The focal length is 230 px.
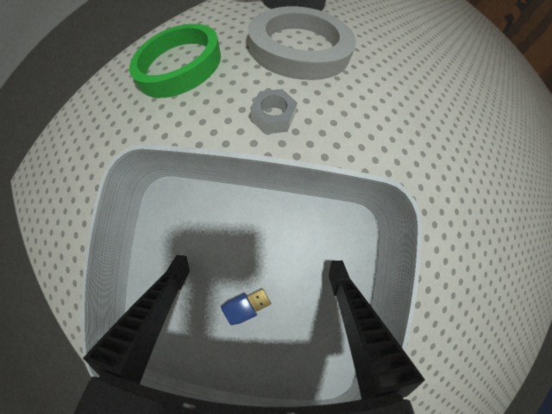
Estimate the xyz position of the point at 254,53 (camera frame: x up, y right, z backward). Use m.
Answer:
(0.149, -0.021, -0.185)

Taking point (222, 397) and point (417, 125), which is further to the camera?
point (417, 125)

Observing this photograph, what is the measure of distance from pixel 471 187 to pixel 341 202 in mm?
158

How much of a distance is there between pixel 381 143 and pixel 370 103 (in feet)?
0.143

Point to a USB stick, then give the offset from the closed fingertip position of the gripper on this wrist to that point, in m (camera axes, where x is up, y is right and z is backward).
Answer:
[245, 306], offset (-0.026, -0.008, 0.005)

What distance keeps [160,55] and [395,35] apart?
0.307 metres

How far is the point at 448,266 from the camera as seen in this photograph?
0.514 ft

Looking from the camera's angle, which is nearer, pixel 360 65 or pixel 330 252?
pixel 330 252

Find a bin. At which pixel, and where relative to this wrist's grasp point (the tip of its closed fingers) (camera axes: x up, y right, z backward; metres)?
[248,252], offset (0.008, -0.007, -0.010)

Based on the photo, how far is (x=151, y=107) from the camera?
17.9 centimetres

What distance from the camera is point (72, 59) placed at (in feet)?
3.907

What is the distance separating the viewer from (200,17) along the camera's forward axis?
21.3 cm

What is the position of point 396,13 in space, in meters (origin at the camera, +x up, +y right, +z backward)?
(0.323, 0.200, -0.240)

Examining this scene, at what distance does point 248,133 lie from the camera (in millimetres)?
175

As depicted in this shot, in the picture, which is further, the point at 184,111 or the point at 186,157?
the point at 184,111

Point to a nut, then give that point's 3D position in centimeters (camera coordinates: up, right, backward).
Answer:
(273, 102), at (8.7, -0.2, -17.3)

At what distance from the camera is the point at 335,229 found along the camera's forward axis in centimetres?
15.7

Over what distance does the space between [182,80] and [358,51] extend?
0.193 m

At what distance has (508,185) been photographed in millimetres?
180

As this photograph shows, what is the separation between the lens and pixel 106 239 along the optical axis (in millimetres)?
117
